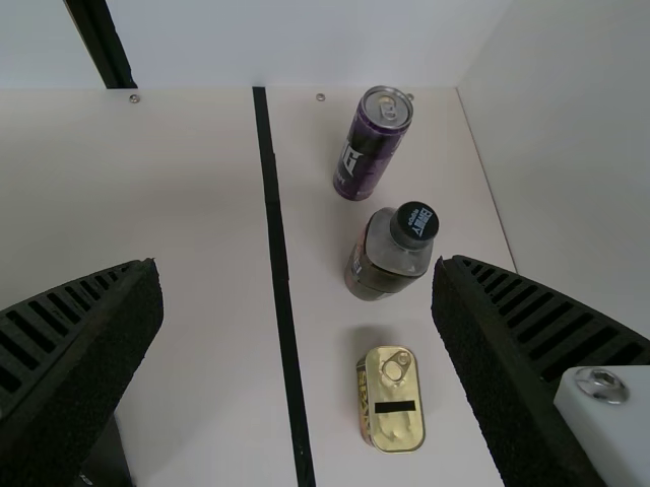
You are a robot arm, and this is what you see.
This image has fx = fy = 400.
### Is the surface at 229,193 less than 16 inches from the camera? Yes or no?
No.

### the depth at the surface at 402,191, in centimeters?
54.9 centimeters.

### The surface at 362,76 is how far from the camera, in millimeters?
589 millimeters.

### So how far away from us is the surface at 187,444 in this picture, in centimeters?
39.5 centimeters.

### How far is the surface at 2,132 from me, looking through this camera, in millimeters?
489 millimeters.

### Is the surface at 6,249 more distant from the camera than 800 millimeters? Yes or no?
No.

